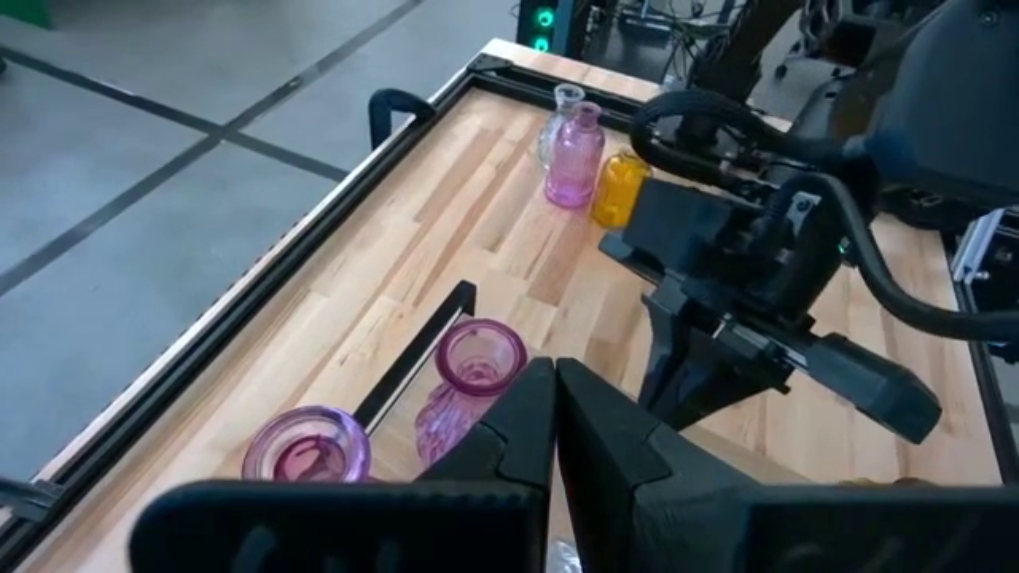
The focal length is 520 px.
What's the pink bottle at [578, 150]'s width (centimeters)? Something like 5.7 centimeters.
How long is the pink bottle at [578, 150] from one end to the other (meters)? 0.132 meters end to end.
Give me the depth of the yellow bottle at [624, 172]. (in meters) The camera is 0.610 meters from the yellow bottle at [624, 172].
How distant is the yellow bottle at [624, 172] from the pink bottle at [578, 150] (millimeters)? About 62 millimeters apart.
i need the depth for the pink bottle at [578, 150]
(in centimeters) The pink bottle at [578, 150] sits about 62.0 centimeters away.
